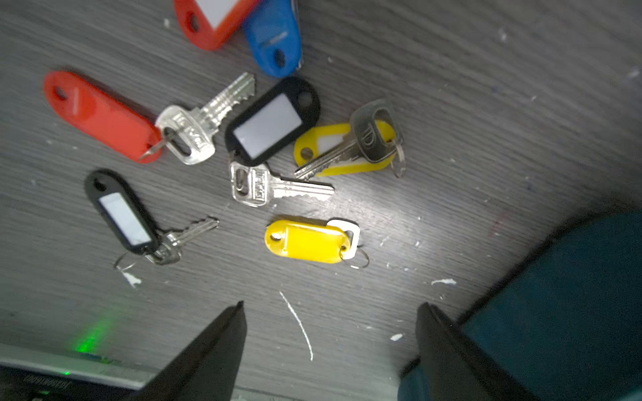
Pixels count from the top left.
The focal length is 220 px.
The end effector points straight at the red-tagged key seen at (81, 103) after shifting 10.4 centimetres to the left and 7.7 centimetres up.
Measured from the fingertips, the black-tagged key seen at (284, 113) is 8.5 centimetres away.
For the arm to point straight at the bare silver key seen at (257, 185), its up/down shift in the gripper's own frame is 4.0 centimetres up.
Pointing the fingers straight at the yellow-tagged key seen at (313, 243) calls for a shift of 0.7 centimetres to the left and 0.8 centimetres up.
Projected onto the approach axis, the distance from the fingertips to the red-tagged key seen at (81, 103) comes to 3.9 centimetres.
Along the tool axis, the yellow-tagged key seen at (313, 243) sits beyond the tool tip by 3.8 centimetres.
The left/right displacement of the bare silver key seen at (257, 185) relative to the tool tip is 3.5 centimetres to the left.
